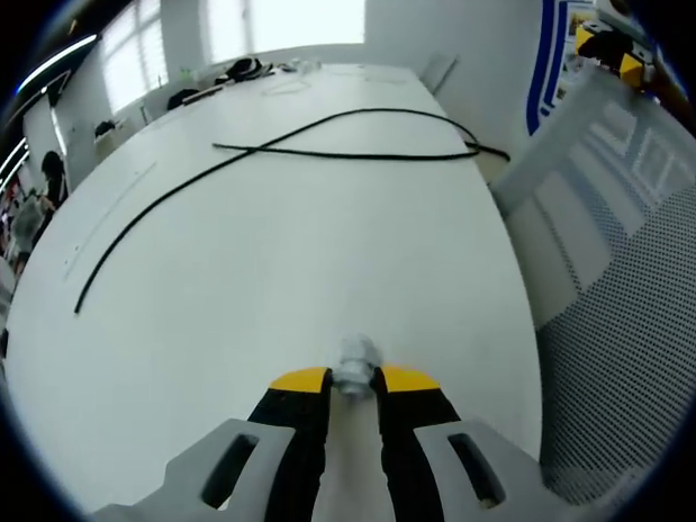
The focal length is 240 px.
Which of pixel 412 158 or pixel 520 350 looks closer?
pixel 520 350

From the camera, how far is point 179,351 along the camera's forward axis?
4.97 inches

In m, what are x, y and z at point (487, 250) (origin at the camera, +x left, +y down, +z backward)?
(-0.122, -0.009, -0.183)

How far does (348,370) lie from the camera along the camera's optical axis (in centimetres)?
11.0

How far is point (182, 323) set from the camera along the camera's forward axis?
140 mm

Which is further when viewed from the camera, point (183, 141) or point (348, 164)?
point (183, 141)

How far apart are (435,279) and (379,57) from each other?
2.050 metres

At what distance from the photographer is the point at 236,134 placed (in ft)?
1.161

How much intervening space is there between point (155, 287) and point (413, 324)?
21.1 cm

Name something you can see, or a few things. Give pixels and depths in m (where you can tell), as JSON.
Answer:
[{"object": "freed gland", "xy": [355, 360], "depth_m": 0.113}, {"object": "chair mesh", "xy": [631, 360]}]

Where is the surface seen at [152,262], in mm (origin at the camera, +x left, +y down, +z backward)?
(191, 1, -174)

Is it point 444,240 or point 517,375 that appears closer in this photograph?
point 517,375

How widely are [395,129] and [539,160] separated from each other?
23.7 centimetres

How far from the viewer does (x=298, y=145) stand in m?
0.303

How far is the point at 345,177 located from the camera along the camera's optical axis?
247 millimetres

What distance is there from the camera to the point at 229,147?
0.997 ft

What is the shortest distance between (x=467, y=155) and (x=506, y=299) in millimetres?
238

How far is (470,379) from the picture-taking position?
119 mm
